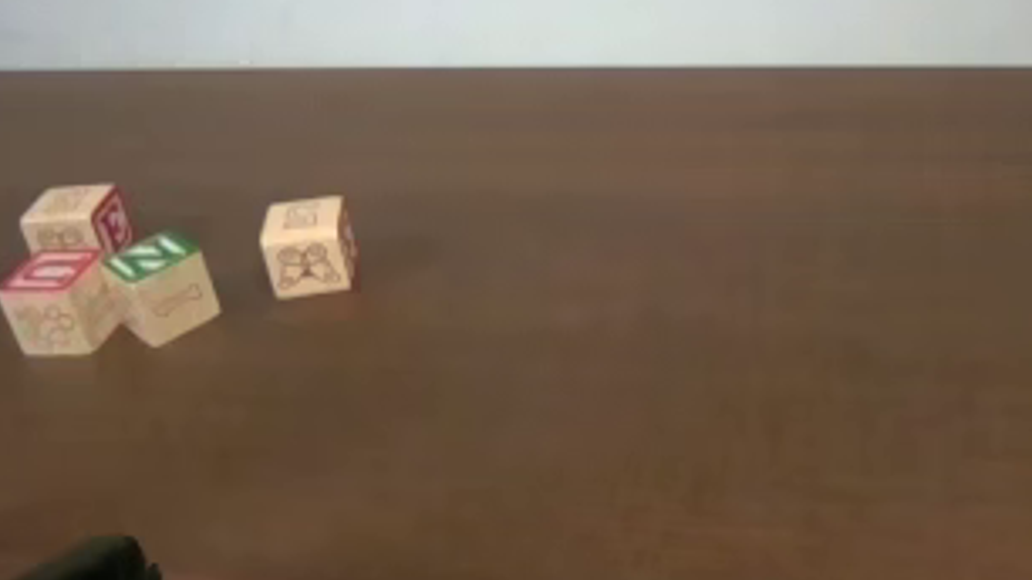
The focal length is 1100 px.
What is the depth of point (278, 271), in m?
0.441
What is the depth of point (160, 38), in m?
0.677
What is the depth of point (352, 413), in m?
0.384
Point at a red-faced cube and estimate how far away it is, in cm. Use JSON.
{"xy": [59, 298], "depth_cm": 41.0}
